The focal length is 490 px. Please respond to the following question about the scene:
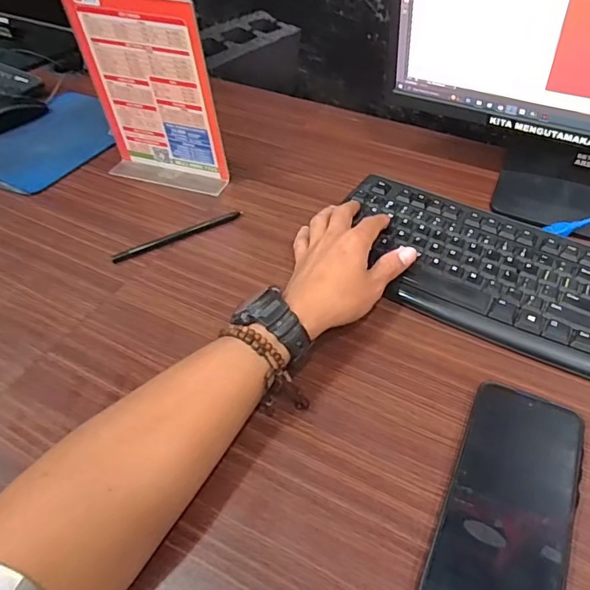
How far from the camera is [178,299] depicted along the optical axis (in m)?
0.492

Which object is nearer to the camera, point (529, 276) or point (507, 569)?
point (507, 569)

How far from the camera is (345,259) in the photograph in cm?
41.6

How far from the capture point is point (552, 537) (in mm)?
306

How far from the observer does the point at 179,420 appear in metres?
0.340

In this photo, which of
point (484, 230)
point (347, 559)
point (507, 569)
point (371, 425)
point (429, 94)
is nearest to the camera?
point (507, 569)

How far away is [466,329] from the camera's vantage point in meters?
0.424

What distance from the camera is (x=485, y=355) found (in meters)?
0.407

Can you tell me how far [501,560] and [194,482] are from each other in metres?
0.199

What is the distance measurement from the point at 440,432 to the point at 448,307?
0.114m

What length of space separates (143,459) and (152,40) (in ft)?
1.330

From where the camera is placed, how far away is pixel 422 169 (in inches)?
24.70

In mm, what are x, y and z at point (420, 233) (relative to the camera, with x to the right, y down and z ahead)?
(133, -65, 491)

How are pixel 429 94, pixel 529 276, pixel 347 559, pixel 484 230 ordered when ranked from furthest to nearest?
pixel 429 94 > pixel 484 230 > pixel 529 276 > pixel 347 559

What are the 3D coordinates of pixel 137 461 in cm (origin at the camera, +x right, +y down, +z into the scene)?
(-8.8, 9.5, 32.5)

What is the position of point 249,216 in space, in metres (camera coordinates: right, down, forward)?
(-0.047, -0.094, 0.569)

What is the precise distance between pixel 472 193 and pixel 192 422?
0.423 m

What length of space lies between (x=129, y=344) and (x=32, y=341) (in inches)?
3.57

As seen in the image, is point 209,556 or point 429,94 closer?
point 209,556

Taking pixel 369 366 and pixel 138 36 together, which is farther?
pixel 138 36

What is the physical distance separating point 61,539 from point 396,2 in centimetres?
53.0

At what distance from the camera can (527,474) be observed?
332mm

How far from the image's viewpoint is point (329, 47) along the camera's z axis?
0.695m
